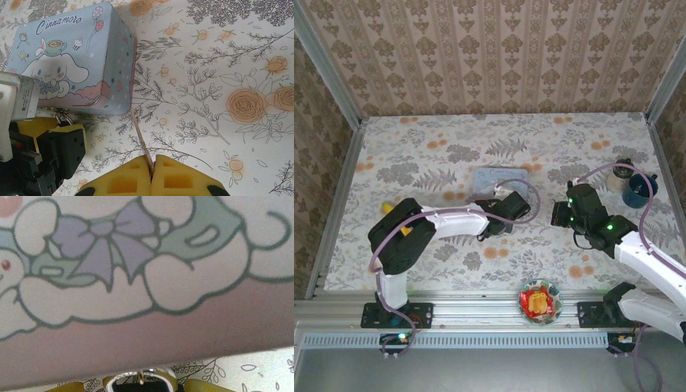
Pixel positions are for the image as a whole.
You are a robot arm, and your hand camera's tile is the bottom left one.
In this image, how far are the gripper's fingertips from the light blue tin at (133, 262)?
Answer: 6.6 centimetres.
